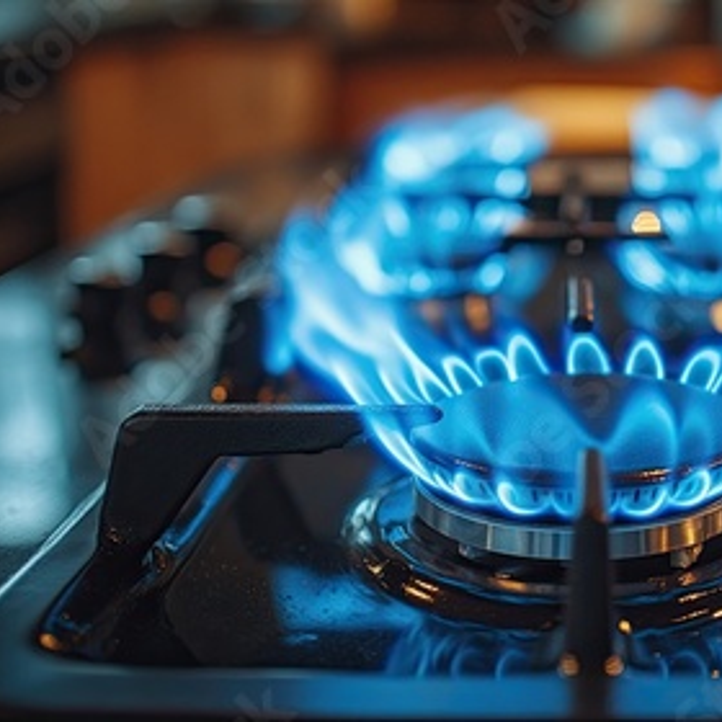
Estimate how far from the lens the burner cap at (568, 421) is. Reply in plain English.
The depth is 46.7 cm.

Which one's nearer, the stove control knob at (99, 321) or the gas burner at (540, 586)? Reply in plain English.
Should be the gas burner.

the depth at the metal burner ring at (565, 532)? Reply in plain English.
Depth: 44.2 cm.

